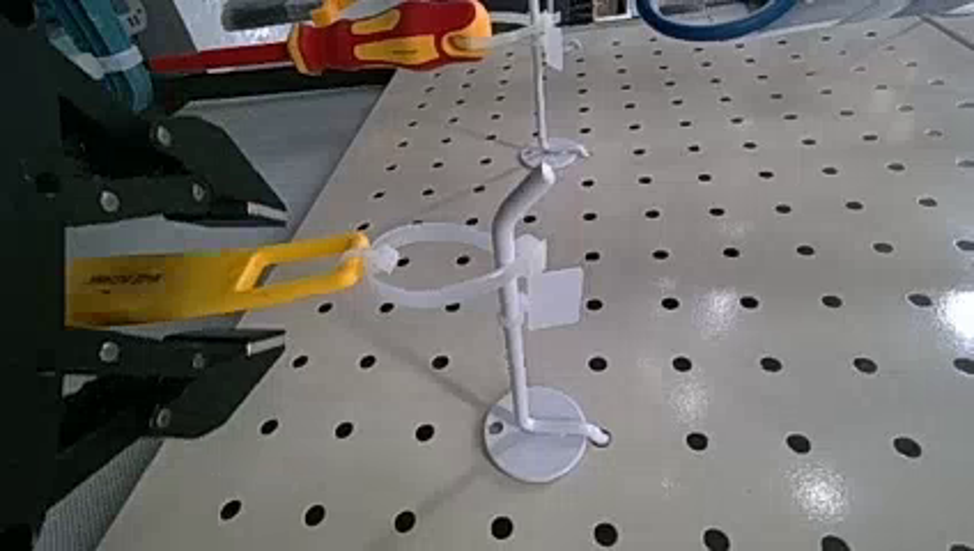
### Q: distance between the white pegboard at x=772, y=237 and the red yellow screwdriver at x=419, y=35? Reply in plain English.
Best guess: 18.1 cm.

